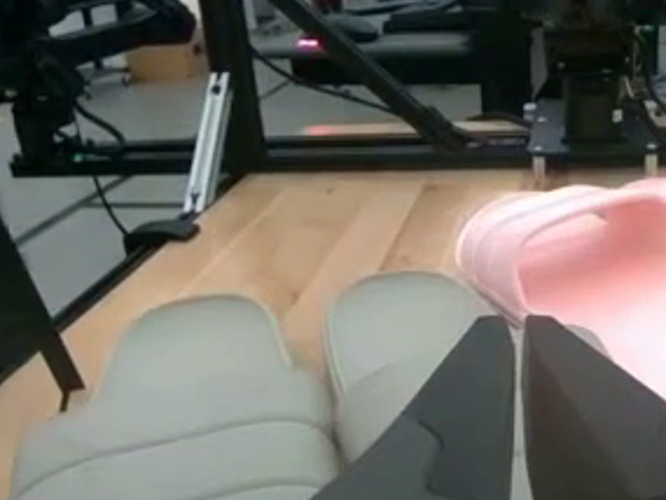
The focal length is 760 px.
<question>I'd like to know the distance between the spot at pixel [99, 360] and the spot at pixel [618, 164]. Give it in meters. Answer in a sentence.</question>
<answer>Measured in 3D, the distance from the spot at pixel [99, 360] to the spot at pixel [618, 164] is 0.49 m.</answer>
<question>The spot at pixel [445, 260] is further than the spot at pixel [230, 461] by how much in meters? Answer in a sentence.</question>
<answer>The range offset of the spot at pixel [445, 260] beyond the spot at pixel [230, 461] is 0.33 m.</answer>
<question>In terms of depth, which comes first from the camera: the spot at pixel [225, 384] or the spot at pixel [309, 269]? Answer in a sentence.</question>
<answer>Measured from the camera, the closer of the spot at pixel [225, 384] and the spot at pixel [309, 269] is the spot at pixel [225, 384].</answer>
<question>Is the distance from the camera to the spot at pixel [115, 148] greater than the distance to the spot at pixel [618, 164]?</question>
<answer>yes</answer>
